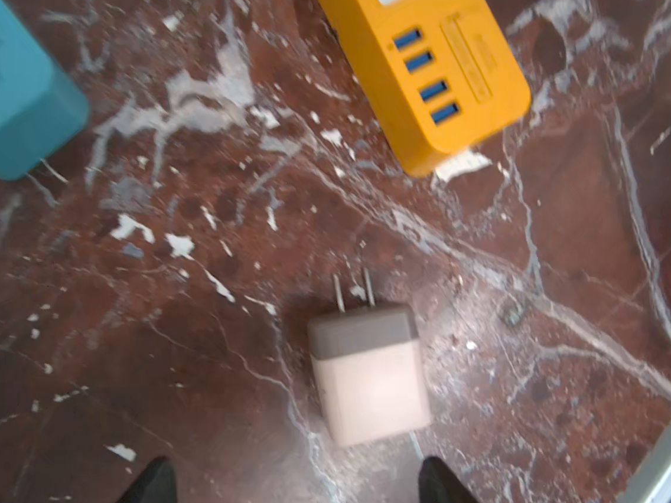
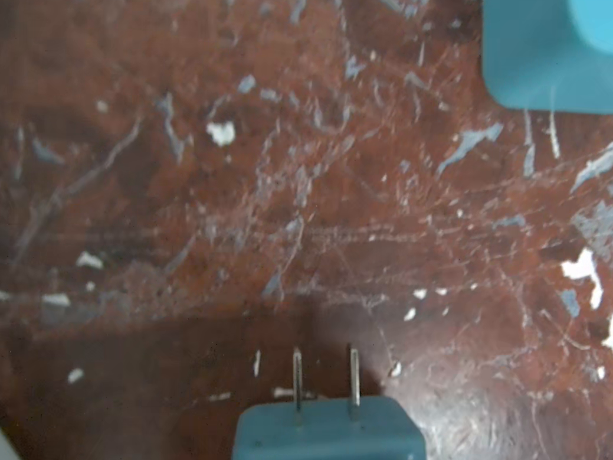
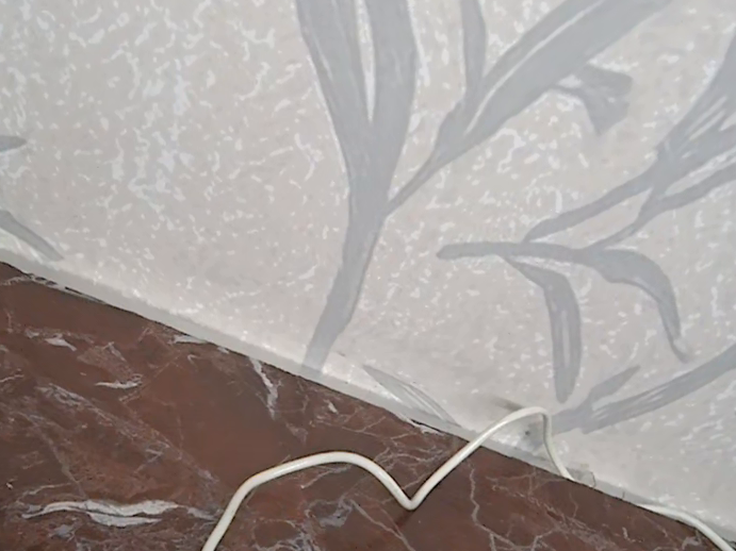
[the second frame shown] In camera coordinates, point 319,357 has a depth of 10.2 cm.
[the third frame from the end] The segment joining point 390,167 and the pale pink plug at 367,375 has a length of 8.9 cm.
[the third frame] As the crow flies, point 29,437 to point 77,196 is 21.7 cm.
